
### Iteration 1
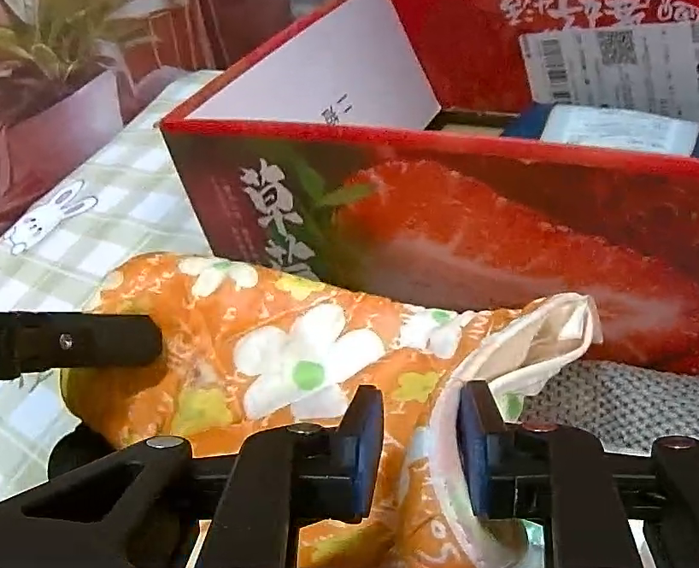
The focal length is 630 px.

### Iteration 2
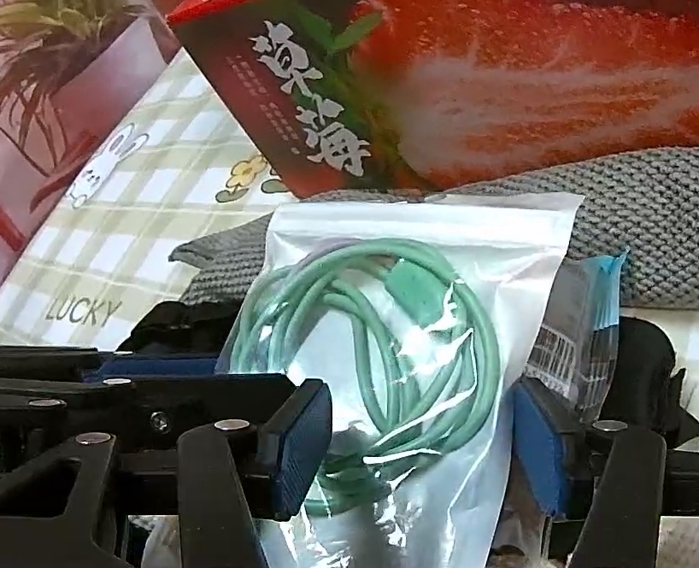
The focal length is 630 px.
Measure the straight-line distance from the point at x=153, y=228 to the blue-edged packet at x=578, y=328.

Approx. 33.5 cm.

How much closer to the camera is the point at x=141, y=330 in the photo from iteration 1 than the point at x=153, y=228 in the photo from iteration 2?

21.8 cm.

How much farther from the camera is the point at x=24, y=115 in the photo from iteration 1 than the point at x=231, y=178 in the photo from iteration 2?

18.1 cm.

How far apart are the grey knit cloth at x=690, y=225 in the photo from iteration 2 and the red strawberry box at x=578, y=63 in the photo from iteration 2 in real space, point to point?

Approx. 6.4 cm.

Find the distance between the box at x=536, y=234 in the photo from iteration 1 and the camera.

Approx. 21.4 cm.

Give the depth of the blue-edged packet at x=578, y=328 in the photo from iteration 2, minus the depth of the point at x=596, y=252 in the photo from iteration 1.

-4.4 cm.

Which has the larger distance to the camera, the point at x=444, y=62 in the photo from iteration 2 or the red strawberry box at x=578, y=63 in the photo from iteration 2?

The point at x=444, y=62 in the photo from iteration 2.

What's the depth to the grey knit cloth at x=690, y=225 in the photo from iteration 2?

Approx. 18.0 cm.

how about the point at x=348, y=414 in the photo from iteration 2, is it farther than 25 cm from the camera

No.

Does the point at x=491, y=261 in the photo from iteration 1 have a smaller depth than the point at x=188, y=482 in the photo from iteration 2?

No.

